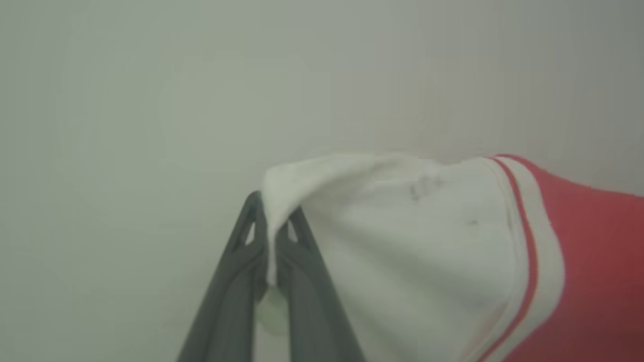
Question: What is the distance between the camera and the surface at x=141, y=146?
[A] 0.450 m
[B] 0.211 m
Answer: B

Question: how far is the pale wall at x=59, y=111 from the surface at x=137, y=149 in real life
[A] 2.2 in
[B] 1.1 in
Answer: A

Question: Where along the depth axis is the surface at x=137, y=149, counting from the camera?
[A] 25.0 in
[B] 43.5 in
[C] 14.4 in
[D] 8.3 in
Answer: D

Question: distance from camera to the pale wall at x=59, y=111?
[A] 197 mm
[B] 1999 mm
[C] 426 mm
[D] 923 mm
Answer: A

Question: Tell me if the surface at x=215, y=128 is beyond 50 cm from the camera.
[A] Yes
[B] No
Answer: B

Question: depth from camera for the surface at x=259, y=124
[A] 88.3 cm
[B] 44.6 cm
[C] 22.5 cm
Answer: C

